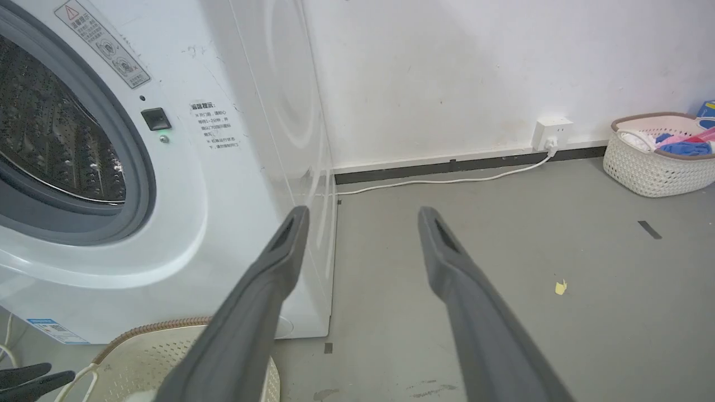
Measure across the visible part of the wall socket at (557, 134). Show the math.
Real size ≈ 11.7 cm
Edge pixels: (533, 134), (572, 134)
Size in the image = 572 - 533 = 39 px
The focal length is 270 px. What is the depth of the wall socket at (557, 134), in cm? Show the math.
Distance from the camera = focal length · real size / size in the image = 270 · 11.7 / 39 = 81.0 cm
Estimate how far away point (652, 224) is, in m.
0.67
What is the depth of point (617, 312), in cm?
51.8
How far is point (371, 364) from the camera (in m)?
0.51
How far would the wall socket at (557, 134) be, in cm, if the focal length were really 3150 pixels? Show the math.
Distance from the camera = focal length · real size / size in the image = 3150 · 11.7 / 39 = 945.0 cm
